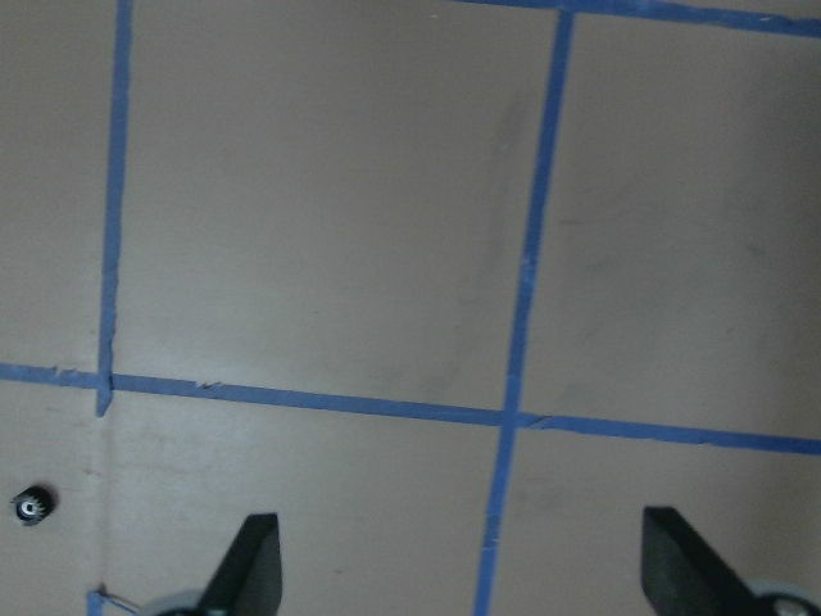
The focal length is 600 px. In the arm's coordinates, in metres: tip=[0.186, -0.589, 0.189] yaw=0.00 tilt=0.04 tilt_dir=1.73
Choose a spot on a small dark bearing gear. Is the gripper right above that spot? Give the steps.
Small dark bearing gear: at (32, 506)
Spot straight below the gripper: (436, 380)
Error right in the picture ≈ -0.250 m
Error up in the picture ≈ -0.072 m
Picture right, in the arm's axes = (cos(yaw), sin(yaw)) = (cos(0.00), sin(0.00)) = (1.000, 0.000)
Picture up, in the arm's axes = (-sin(yaw), cos(yaw)) = (0.000, 1.000)
Move = error right · picture right + error up · picture up = -0.250 · (1.000, 0.000) + (-0.072) · (0.000, 1.000) = (-0.250, -0.072) m
New position = tip + move = (0.186, -0.589) + (-0.250, -0.072) = (-0.064, -0.661) m
Length of the move = √((-0.250)² + (-0.072)²) = 0.260 m
Lined up (within 0.02 m)? 0.260 ≥ 0.02, so no
